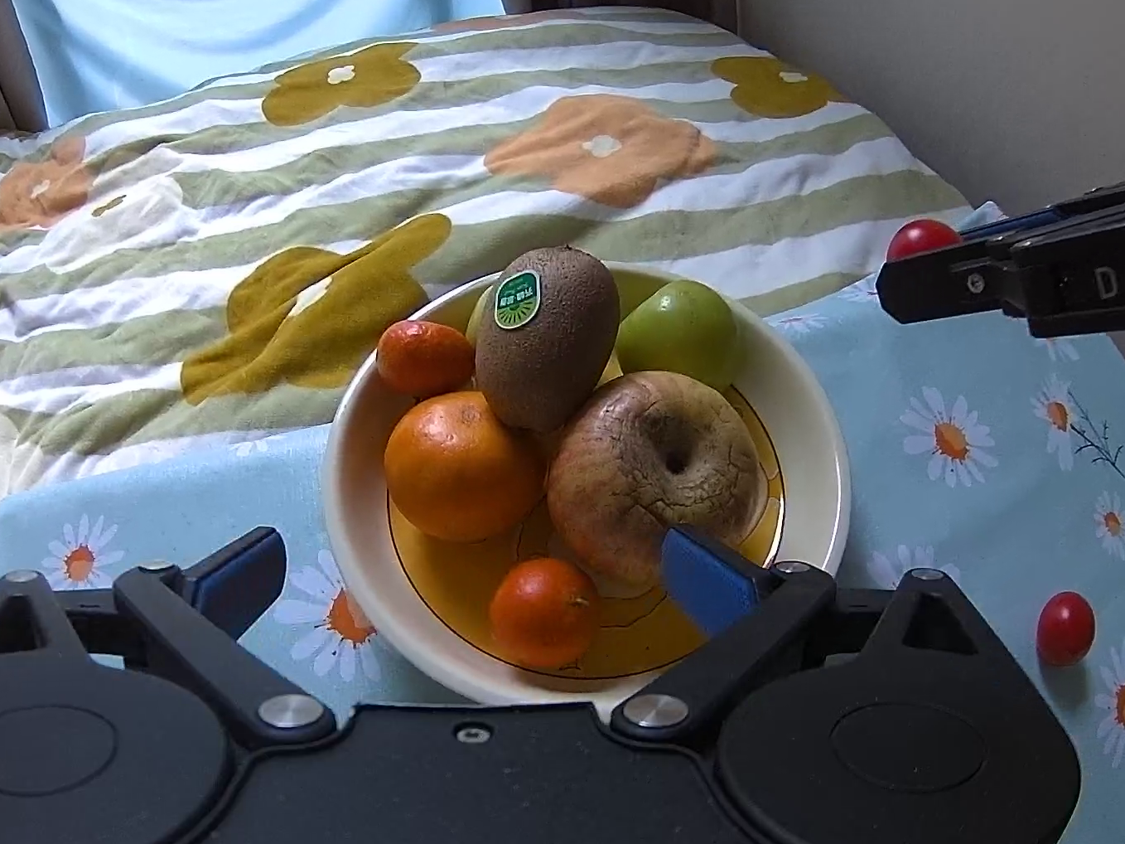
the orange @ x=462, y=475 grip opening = 5.4 centimeters
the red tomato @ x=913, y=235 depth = 14.1 centimeters
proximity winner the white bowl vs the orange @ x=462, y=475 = the orange
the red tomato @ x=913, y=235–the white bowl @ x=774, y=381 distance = 10.5 centimeters
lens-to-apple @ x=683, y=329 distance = 23.0 centimeters
